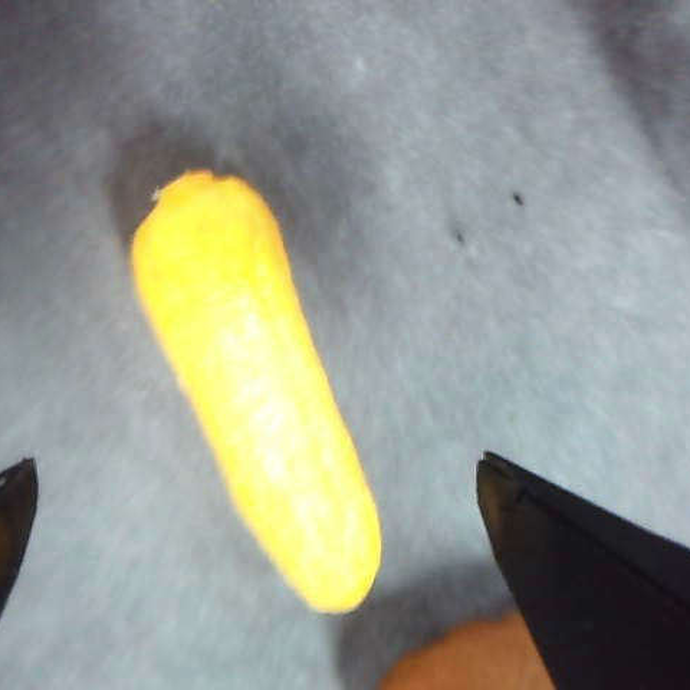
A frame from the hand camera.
<question>State the gripper-frame displacement from the fingertips to the potato located at (456, 664). Use centimetres. A rough figure will do.</question>
<answer>7 cm to the right, then 11 cm down, then 6 cm forward.</answer>
